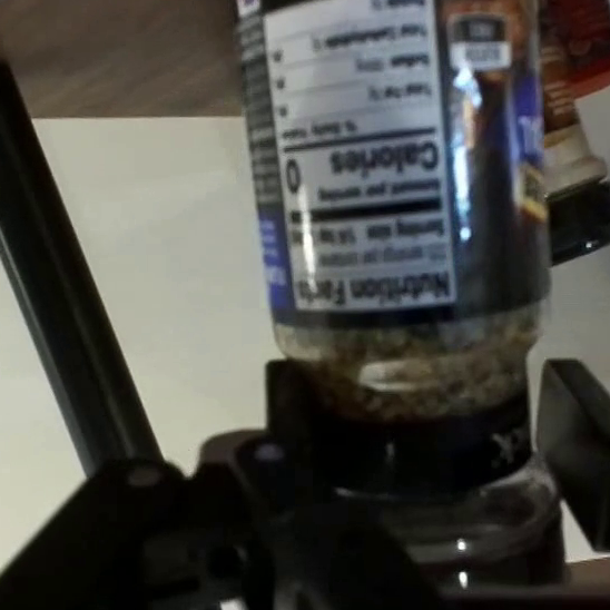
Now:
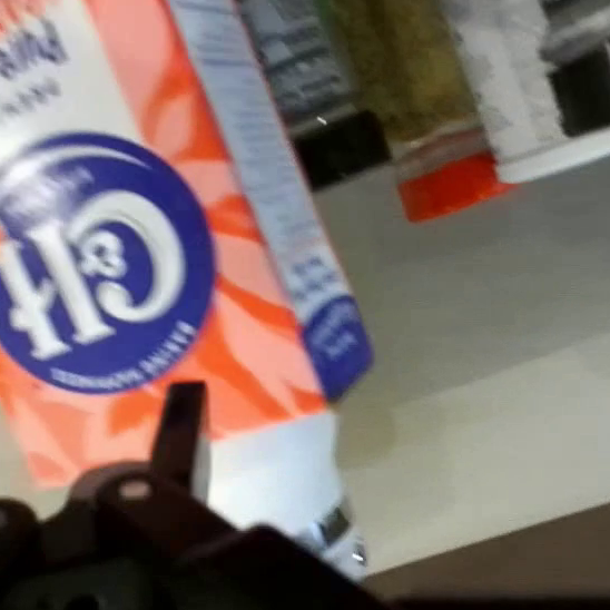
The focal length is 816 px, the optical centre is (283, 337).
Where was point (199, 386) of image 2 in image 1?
moved
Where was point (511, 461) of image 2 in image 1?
out of view
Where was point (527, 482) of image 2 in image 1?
out of view
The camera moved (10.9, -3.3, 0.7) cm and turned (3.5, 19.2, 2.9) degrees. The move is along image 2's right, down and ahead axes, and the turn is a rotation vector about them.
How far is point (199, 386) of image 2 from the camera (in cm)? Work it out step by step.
Match in image 1: it moved, so can't triangulate
Estimated depth ≈ 15.1 cm
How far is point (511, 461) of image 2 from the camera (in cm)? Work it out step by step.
Match in image 1: out of view, so can't triangulate
Estimated depth ≈ 57.1 cm
